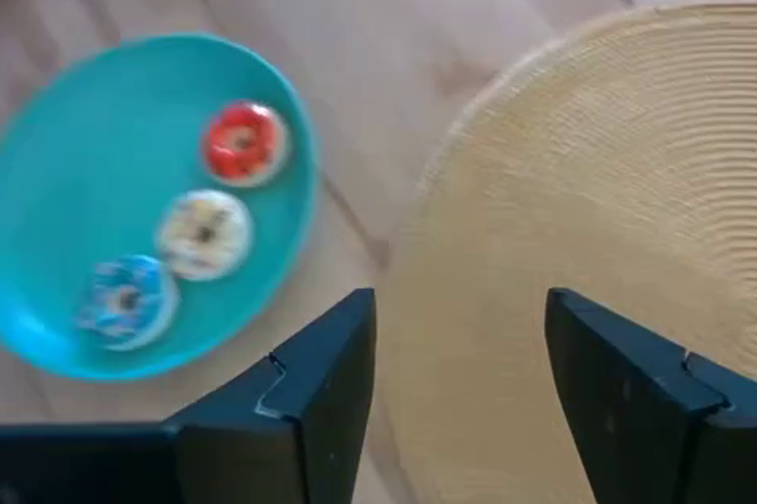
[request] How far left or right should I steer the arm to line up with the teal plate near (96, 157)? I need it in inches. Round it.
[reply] The arm's lateral step to align the jaws with the teal plate near (96, 157) is 8 in left.
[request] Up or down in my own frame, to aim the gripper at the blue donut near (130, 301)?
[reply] In the end effector's frame, pointing straight at the blue donut near (130, 301) requires the gripper to move down.
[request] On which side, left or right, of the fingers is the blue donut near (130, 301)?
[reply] Relative to my fingers, the blue donut near (130, 301) is on my left.
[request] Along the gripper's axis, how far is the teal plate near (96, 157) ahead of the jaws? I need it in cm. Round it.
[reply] Only counting the approach direction, the teal plate near (96, 157) is forward of the fingertip plane by 21 cm.
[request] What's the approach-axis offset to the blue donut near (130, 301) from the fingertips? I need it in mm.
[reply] Counting only the direction the gripper points, the blue donut near (130, 301) is ahead of the jaw tips by 136 mm.
